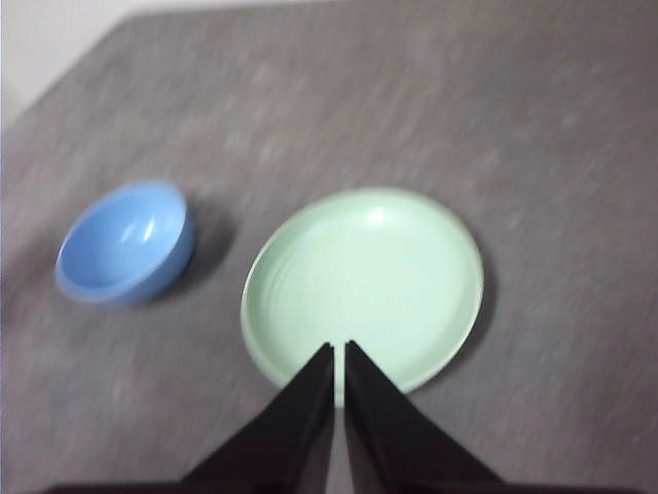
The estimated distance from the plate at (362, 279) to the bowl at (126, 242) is 26.8 centimeters.
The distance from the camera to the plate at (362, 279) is 40.5 centimeters.
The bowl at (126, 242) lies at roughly 50.1 centimeters from the camera.
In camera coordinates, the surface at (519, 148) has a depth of 44.8 centimeters.
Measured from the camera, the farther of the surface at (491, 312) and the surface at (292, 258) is the surface at (292, 258).
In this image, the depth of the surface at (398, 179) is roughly 46.8 centimeters.
